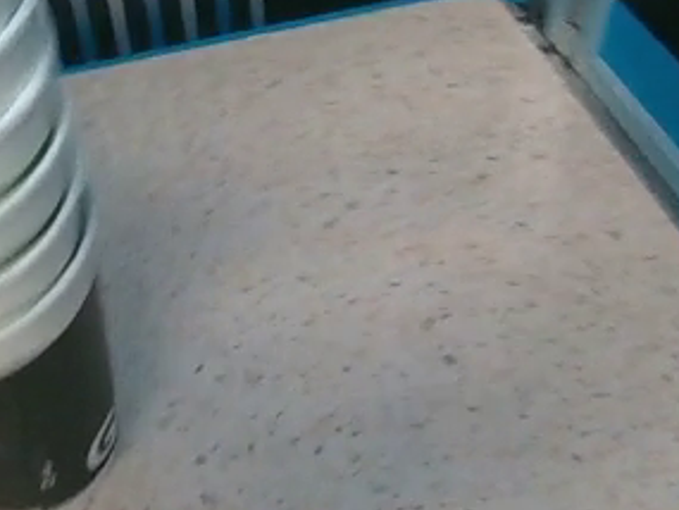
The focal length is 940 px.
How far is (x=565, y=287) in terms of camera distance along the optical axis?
1.230ft

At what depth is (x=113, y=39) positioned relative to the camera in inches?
19.54

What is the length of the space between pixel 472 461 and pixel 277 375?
7.7cm

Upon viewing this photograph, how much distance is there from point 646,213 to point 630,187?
0.017 meters

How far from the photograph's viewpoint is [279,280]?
0.377m

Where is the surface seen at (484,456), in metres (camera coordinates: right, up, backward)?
(0.049, -0.069, -0.321)

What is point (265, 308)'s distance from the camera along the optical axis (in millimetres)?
366

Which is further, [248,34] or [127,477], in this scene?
[248,34]

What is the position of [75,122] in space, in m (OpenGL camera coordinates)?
(-0.128, 0.064, -0.447)

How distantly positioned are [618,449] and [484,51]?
232 mm

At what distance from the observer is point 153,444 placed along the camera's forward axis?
32.1cm

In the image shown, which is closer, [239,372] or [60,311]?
[60,311]

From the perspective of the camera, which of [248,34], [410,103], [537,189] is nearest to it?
[537,189]

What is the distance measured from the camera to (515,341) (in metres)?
0.356

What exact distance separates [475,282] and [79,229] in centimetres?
18.1

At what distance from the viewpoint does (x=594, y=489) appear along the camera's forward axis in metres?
0.313

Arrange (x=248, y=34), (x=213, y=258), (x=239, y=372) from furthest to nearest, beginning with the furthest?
1. (x=248, y=34)
2. (x=213, y=258)
3. (x=239, y=372)

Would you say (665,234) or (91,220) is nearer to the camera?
(91,220)

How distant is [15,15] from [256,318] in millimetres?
186

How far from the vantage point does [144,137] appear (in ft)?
1.437

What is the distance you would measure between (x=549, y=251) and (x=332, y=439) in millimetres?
125

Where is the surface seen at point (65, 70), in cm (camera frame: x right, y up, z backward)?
(-14.4, 9.7, -48.9)

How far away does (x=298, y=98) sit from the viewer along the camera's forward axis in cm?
45.8
